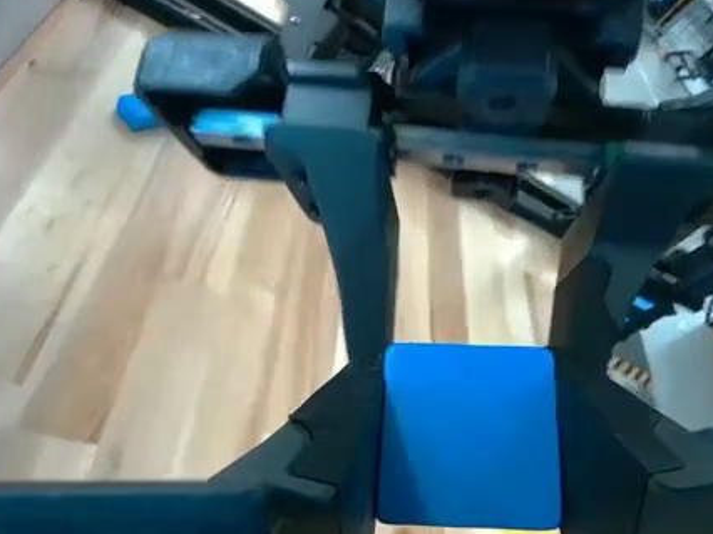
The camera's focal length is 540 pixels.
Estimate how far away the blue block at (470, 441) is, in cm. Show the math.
True size ≈ 2.9 cm
Edges: (468, 527), (474, 346)
Size in the image = √((474 - 468)² + (527 - 346)²) = 181 px
Depth = focal length · true size / size in the image = 540 · 2.9 / 181 = 8.7 cm
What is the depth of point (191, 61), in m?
0.145
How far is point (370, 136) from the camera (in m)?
0.145
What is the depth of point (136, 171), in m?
0.387
